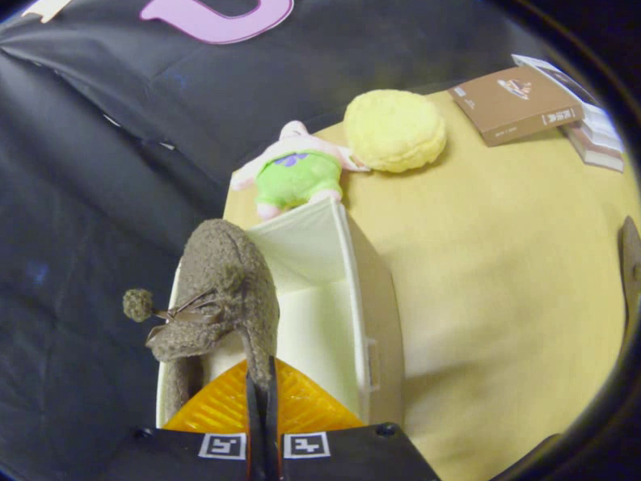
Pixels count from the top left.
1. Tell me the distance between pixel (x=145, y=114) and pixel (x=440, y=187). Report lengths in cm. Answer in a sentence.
The distance separating pixel (x=145, y=114) and pixel (x=440, y=187) is roughly 71.5 centimeters.
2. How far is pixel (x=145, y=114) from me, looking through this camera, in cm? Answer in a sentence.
Pixel (x=145, y=114) has a depth from the camera of 52.5 centimeters.
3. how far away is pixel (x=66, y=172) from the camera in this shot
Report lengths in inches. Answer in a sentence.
Along the camera's viewing axis, pixel (x=66, y=172) is 16.0 inches out.
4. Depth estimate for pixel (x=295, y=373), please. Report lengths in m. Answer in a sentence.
The camera is separated from pixel (x=295, y=373) by 0.118 meters.
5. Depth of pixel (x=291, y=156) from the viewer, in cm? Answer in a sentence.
Measured from the camera, pixel (x=291, y=156) is 38.3 centimeters away.
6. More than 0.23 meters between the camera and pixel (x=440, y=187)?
Yes
